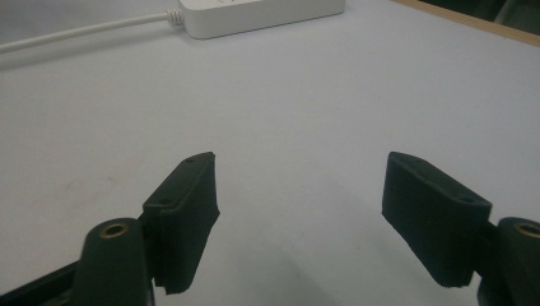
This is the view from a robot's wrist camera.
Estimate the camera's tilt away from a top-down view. 43 deg
